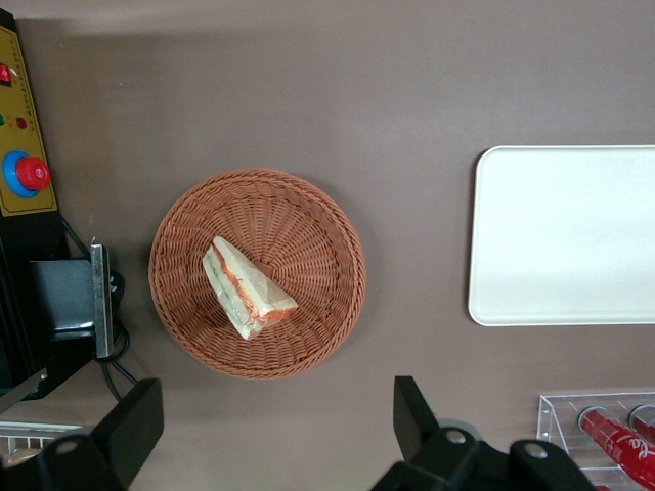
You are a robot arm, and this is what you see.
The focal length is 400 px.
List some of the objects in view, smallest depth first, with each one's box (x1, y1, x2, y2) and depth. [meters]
1. wrapped sandwich: [203, 237, 298, 340]; 0.481 m
2. brown wicker basket: [149, 169, 366, 378]; 0.562 m
3. white rectangular tray: [469, 145, 655, 326]; 0.581 m
4. clear plastic container: [536, 392, 655, 491]; 0.642 m

